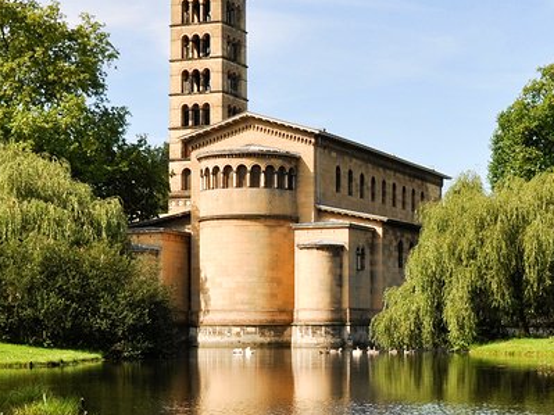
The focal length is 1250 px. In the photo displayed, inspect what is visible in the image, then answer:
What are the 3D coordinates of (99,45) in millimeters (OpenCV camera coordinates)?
(-9200, -8417, 65988)

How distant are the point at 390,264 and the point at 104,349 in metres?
22.6

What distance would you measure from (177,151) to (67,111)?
19.3 m

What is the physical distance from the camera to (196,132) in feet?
229

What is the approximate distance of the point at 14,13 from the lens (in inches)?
2478

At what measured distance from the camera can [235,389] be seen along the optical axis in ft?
105

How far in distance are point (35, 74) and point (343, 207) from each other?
18153 millimetres

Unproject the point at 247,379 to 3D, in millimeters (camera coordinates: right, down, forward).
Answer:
(-851, 5012, 36350)

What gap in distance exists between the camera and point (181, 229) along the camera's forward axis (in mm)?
69190

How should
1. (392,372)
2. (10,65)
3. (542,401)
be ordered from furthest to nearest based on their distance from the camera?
1. (10,65)
2. (392,372)
3. (542,401)

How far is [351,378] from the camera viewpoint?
36761 millimetres

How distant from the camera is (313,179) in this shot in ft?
218

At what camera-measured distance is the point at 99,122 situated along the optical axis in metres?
69.5

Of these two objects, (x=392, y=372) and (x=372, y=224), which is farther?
(x=372, y=224)

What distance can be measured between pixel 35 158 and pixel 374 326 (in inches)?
628

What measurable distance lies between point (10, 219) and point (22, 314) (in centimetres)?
387

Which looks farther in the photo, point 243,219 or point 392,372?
point 243,219

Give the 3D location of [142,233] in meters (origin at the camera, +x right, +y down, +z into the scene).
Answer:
(-7.17, 1.42, 67.29)

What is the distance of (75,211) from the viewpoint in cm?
5009

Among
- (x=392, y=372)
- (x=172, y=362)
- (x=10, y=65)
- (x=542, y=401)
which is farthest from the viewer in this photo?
(x=10, y=65)

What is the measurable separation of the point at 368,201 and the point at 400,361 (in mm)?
29003

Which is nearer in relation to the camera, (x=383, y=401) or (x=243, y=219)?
(x=383, y=401)

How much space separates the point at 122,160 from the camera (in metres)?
70.9
